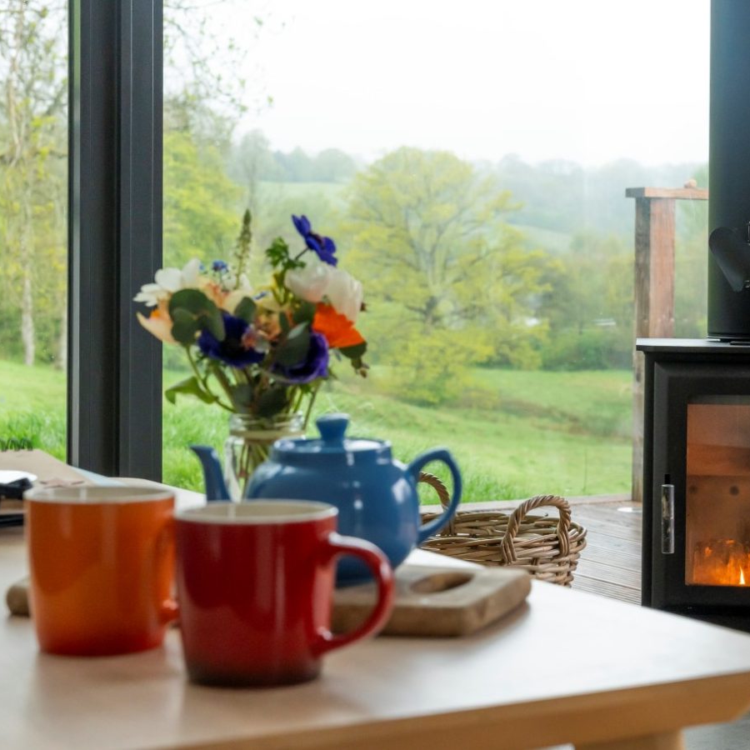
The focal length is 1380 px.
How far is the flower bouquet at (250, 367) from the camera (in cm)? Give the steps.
Endpoints: (183, 266), (302, 434)
Real span ≈ 16.1 cm
Span in pixels = √((302 - 183)² + (434 - 266)²) = 206 px
Distance = focal length · real span / span in pixels = 1380 · 16.1 / 206 = 107.9 cm
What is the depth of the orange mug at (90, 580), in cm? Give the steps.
Endpoints: (100, 485), (100, 656)
Real span ≈ 10.6 cm
Span in pixels = 656 - 485 = 171 px
Distance = focal length · real span / span in pixels = 1380 · 10.6 / 171 = 85.5 cm
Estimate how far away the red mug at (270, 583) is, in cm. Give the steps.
Endpoints: (176, 594), (394, 594)
Real span ≈ 12.2 cm
Span in pixels = 394 - 176 = 218 px
Distance = focal length · real span / span in pixels = 1380 · 12.2 / 218 = 77.2 cm
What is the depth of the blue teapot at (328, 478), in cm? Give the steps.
Endpoints: (205, 496), (462, 496)
Real span ≈ 18.2 cm
Span in pixels = 462 - 205 = 257 px
Distance = focal length · real span / span in pixels = 1380 · 18.2 / 257 = 97.7 cm
